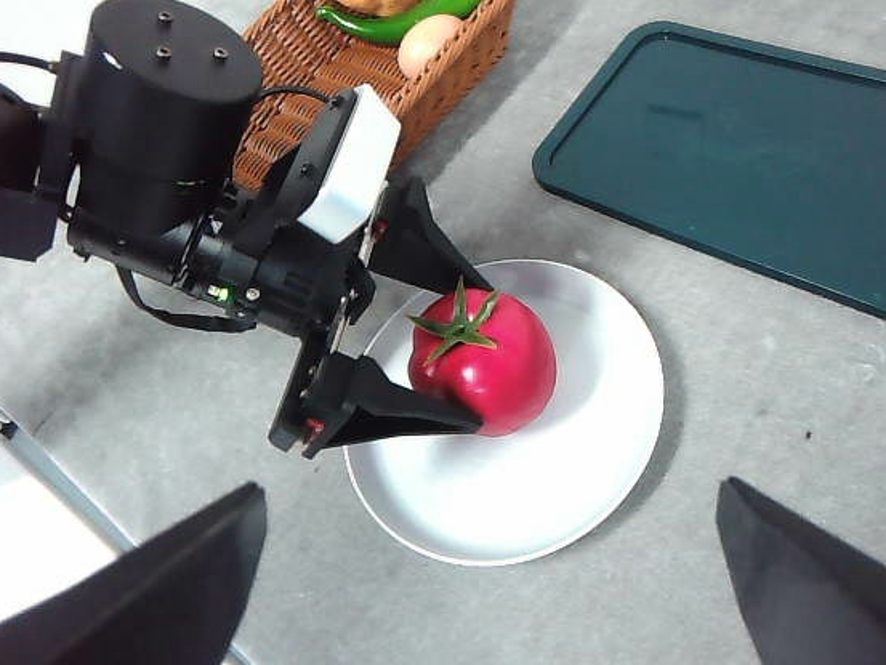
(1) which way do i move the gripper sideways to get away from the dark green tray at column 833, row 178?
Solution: left
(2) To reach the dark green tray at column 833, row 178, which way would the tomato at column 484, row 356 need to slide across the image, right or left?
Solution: right
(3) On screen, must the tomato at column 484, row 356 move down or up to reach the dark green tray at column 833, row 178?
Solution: up
